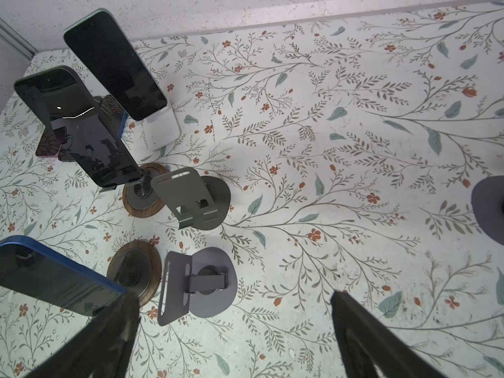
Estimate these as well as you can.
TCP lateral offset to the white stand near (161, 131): left by 13.7 cm
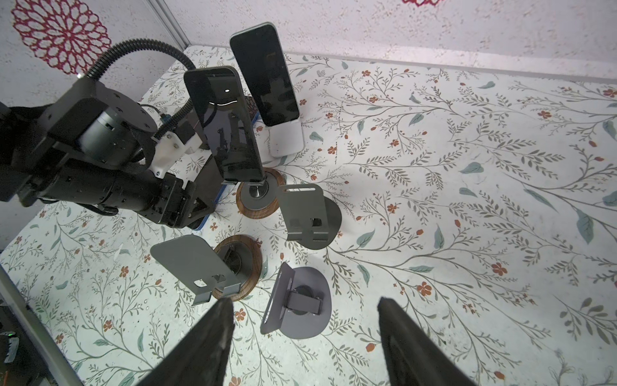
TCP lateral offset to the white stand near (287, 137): left by 3.3 cm
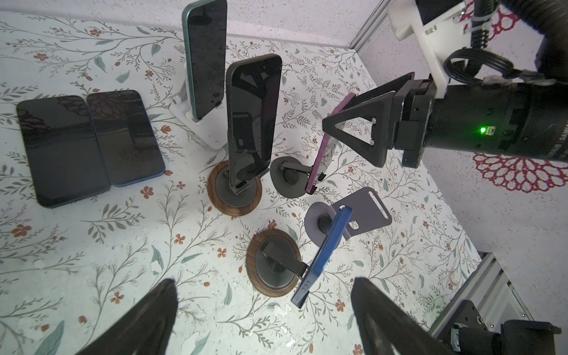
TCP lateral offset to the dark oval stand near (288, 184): right by 4.5 cm
